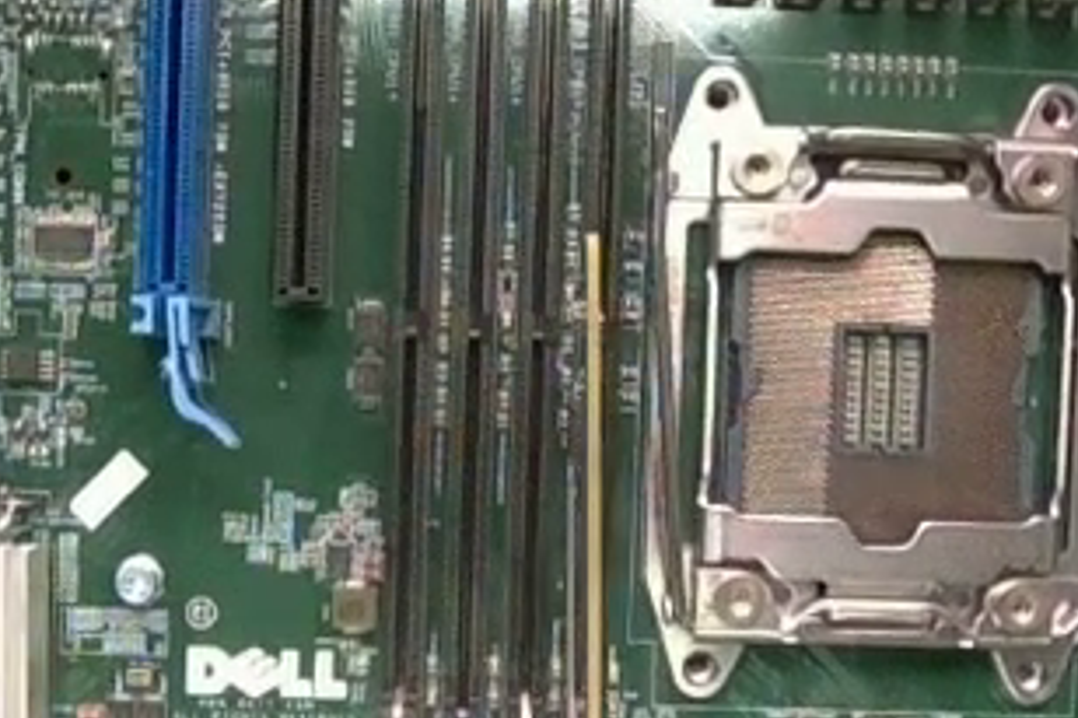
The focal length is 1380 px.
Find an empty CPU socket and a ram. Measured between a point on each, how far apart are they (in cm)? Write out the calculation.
Empty CPU socket: pixel (890, 401), depth ~ 22.8 cm
Ram: pixel (547, 376), depth ~ 22.4 cm
Offset in the image plane ~ 5.7 cm
Depth offset = 22.8 - 22.4 = 0.4 cm
Total distance = sqrt(offset in the image plane**2 + depth offset**2) = sqrt(5.7**2 + 0.4**2) = 5.7 cm
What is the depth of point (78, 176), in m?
0.224
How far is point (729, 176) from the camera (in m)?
0.222
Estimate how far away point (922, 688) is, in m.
0.231
